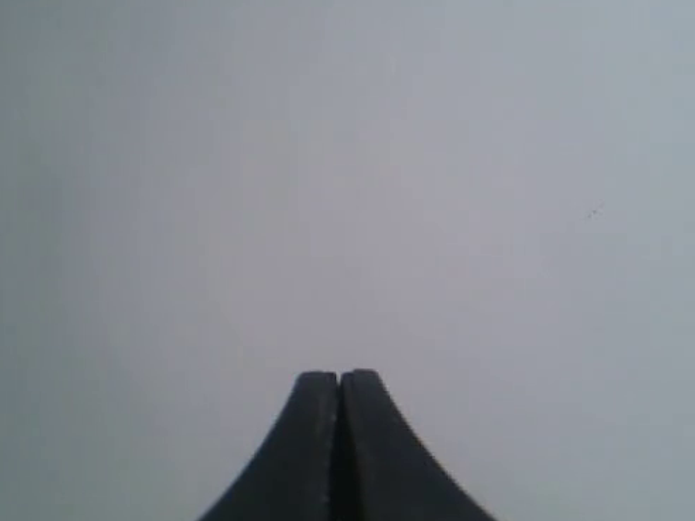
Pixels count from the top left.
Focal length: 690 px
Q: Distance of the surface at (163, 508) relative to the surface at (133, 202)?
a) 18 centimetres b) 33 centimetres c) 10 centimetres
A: b
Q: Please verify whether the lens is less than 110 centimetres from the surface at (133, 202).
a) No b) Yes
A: b
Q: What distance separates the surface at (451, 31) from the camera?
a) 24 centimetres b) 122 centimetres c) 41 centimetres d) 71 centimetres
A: d
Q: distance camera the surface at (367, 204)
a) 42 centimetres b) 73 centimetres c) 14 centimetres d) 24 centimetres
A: b
